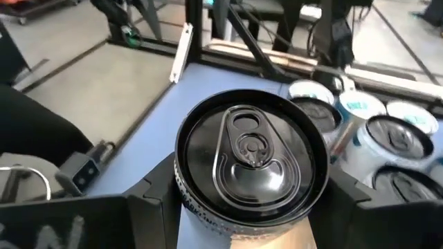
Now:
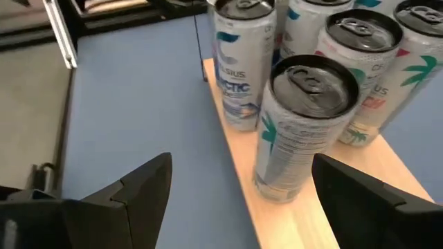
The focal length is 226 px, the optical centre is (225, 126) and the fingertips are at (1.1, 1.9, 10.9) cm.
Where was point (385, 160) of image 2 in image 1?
out of view
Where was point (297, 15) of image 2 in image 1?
[359, 144]
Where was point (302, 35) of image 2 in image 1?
[356, 164]
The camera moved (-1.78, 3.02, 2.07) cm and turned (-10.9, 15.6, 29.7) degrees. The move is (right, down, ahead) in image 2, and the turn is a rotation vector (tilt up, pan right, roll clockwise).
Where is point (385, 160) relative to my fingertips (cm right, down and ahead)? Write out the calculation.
In image 1: out of view, so can't triangulate
Estimated depth ≈ 26.7 cm
Right of the camera ≈ 19.3 cm
Down from the camera ≈ 4.1 cm
From the fingertips = (right, down, depth) − fingertips = (19.3, 4.1, 26.7) − (1.1, 1.9, 10.9) = (18.2, 2.2, 15.8) cm
Between the fingers? no
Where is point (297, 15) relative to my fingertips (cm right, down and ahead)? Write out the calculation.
In image 1: (359, 144)
Lens distortion: small
Corrected for the turn = (359, 144) rotated by (10.9, -15.6, -29.7) degrees = (272, 54)
Shift in y = 54 − 15 = 39 px
Pixels from centre = 54 − 126 = -72 px
Depth = (focal length × move down − pixels from centre × move ahead) ÷ shift = (226 × 3.02 − (-72) × 2.07) ÷ 39 = (682.52 − (-149.04)) ÷ 39 = 831.56 ÷ 39 = 21.3 cm
Right of the camera ≈ 6.9 cm
Down from the camera ≈ -10.6 cm
From the fingertips = (right, down, depth) − fingertips = (6.9, -10.6, 21.3) − (1.1, 1.9, 10.9) = (5.8, -12.5, 10.4) cm
Between the fingers? no
